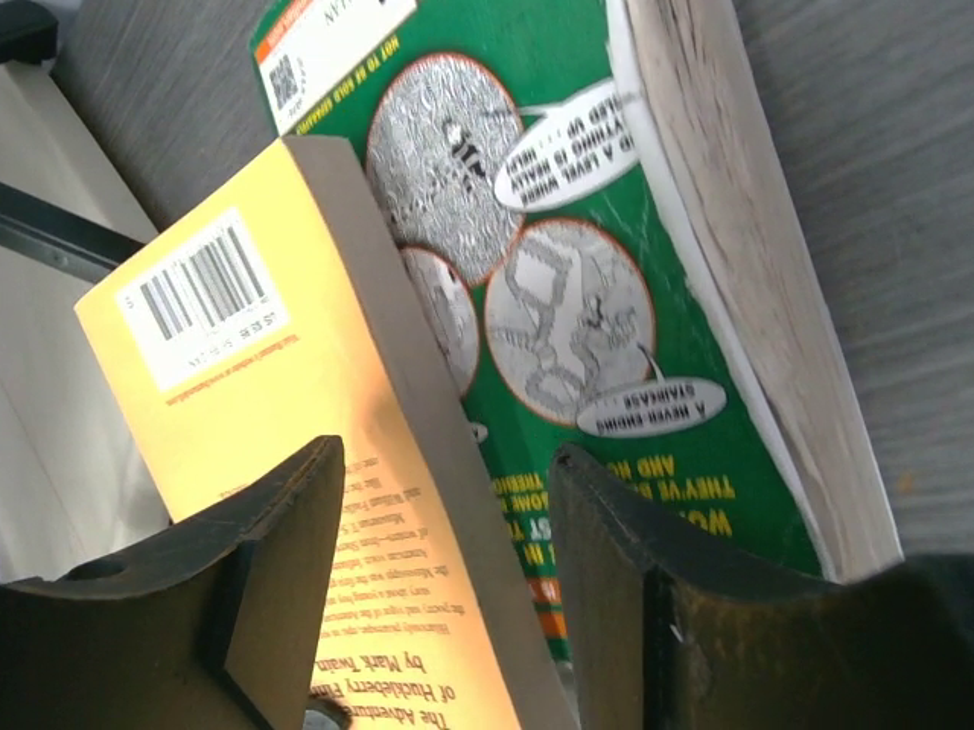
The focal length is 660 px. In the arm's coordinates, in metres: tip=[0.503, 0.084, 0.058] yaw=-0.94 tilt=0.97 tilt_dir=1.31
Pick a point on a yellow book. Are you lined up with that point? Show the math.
Yellow book: at (256, 326)
Spot straight below the gripper: (453, 449)
Gap right in the image: about -0.051 m
Gap up in the image: about 0.026 m
Image right, in the arm's axes = (cos(yaw), sin(yaw)) = (cos(-0.94), sin(-0.94)) = (0.590, -0.808)
Image up, in the arm's axes = (-sin(yaw), cos(yaw)) = (0.808, 0.590)
Move = gap right * image right + gap up * image up = -0.051 * (0.590, -0.808) + 0.026 * (0.808, 0.590) = (-0.009, 0.057) m
Target = tip + move = (0.503, 0.084) + (-0.009, 0.057) = (0.494, 0.141) m
Length of the move = sqrt((-0.009)^2 + 0.057^2) = 0.058 m
Lined up (within 0.02 m)? 0.058 >= 0.02, so no
